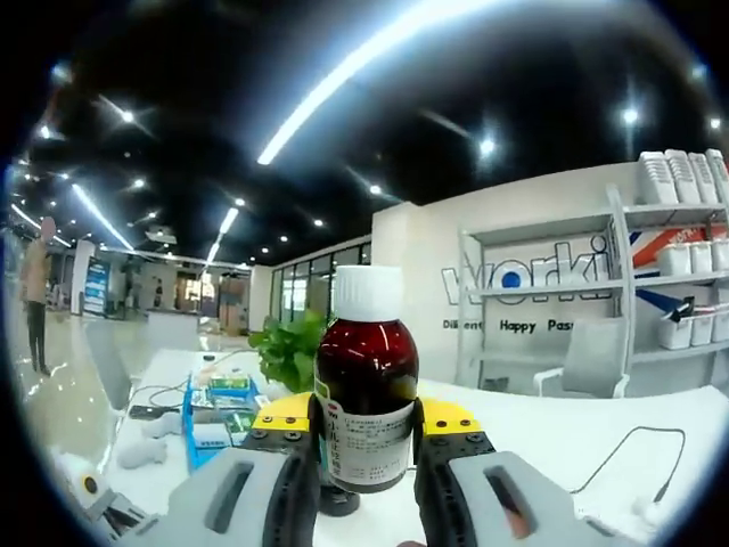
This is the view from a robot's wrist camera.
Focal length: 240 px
Which one is deeper in the image, the brown medicine bottle at (366, 388) or the spot at pixel (193, 207)?
A. the brown medicine bottle at (366, 388)
B. the spot at pixel (193, 207)

B

Which one is deeper in the image, the spot at pixel (539, 336) or the spot at pixel (169, 233)?
A. the spot at pixel (169, 233)
B. the spot at pixel (539, 336)

A

Which one is deeper in the image, the spot at pixel (287, 180) or the spot at pixel (288, 241)?
A. the spot at pixel (288, 241)
B. the spot at pixel (287, 180)

A

I'd like the distance from the camera to the spot at pixel (239, 328).
A. 5.63 m
B. 2.91 m

A

What is the depth value of the spot at pixel (204, 263)?
A. 5.37 m
B. 9.55 m

A

If I drew a straight line from the brown medicine bottle at (366, 388) to the spot at pixel (239, 328), how long would it be?
A. 6.72 m
B. 10.63 m

A

Please determine how far apart the spot at pixel (287, 180) and the spot at pixel (193, 207) are.
A. 4.35 m
B. 8.29 m
C. 15.77 m
D. 2.29 m

D

